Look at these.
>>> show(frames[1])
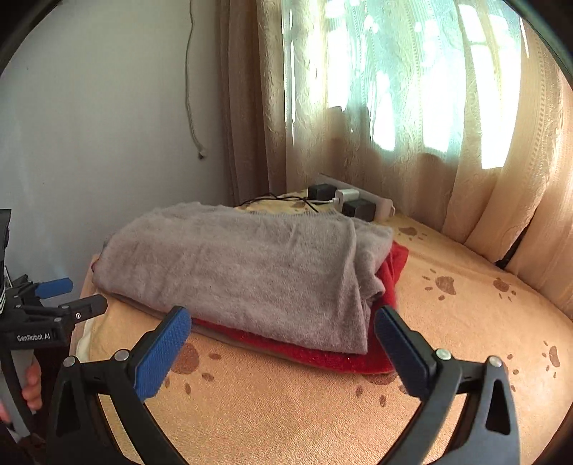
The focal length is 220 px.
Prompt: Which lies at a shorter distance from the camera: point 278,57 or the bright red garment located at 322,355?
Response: That's the bright red garment located at 322,355.

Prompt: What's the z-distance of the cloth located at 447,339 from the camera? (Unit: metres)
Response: Approximately 0.186 metres.

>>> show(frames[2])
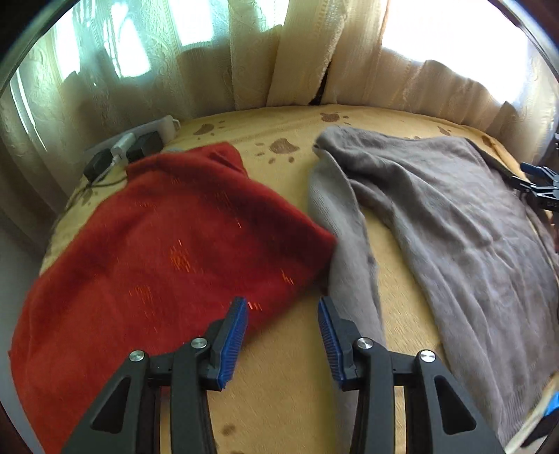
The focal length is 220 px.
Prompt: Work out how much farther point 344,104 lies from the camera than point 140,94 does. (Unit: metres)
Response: Roughly 0.096 metres.

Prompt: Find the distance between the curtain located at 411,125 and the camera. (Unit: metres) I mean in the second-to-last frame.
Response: About 0.353 metres.

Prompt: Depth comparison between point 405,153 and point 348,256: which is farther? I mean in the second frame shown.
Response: Point 405,153.

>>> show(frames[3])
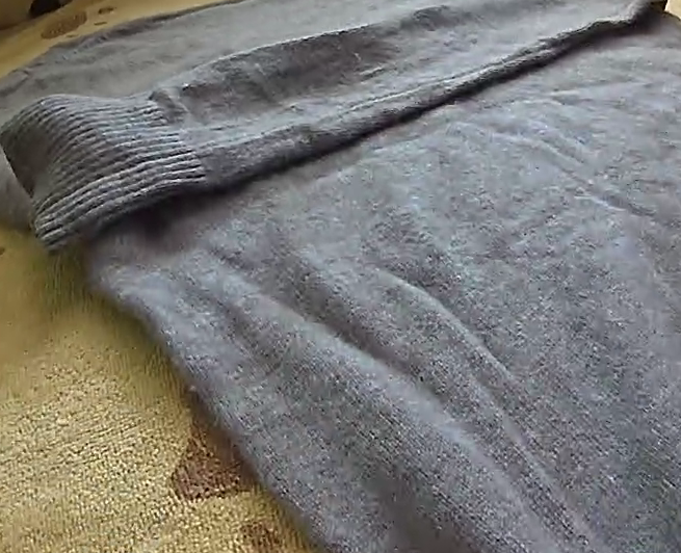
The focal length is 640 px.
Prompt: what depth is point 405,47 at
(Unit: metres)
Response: Depth: 0.294 metres.

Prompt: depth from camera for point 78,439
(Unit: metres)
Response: The depth is 0.167 metres.

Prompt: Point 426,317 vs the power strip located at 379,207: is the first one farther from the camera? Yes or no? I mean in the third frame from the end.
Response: no

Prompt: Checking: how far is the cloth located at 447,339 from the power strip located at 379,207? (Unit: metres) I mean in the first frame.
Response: Approximately 0.314 metres.

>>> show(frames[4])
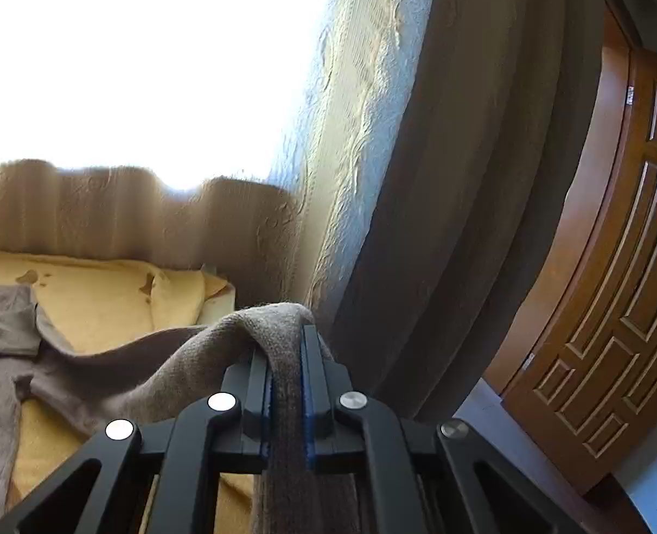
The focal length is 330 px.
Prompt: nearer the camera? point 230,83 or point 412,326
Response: Point 230,83 is nearer.

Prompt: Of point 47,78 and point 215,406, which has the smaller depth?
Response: Point 215,406 sits closer.

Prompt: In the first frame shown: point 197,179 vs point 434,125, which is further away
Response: My answer is point 197,179.

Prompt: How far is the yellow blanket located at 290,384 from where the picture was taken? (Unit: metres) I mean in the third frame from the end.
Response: 0.140 metres or so.

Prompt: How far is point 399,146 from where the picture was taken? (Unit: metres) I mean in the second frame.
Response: About 0.280 metres from the camera.

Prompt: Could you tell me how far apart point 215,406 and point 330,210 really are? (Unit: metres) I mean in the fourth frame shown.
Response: About 0.378 metres apart.

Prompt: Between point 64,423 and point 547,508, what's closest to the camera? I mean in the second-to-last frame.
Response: point 547,508

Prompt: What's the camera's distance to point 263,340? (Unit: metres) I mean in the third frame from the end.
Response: Around 0.159 metres.

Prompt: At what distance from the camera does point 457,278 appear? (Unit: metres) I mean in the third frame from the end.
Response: I'd estimate 0.164 metres.

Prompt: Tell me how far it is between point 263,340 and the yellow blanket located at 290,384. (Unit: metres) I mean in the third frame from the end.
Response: That's roughly 0.042 metres.

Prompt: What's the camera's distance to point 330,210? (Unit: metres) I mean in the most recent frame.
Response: Somewhere near 0.434 metres.

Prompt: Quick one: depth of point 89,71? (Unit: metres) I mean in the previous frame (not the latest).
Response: Approximately 0.321 metres.

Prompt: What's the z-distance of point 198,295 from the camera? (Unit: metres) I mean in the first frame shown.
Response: About 0.224 metres.

